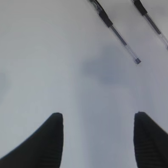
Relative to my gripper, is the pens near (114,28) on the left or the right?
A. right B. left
A
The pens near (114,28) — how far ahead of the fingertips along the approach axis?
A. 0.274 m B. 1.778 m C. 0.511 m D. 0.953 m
A
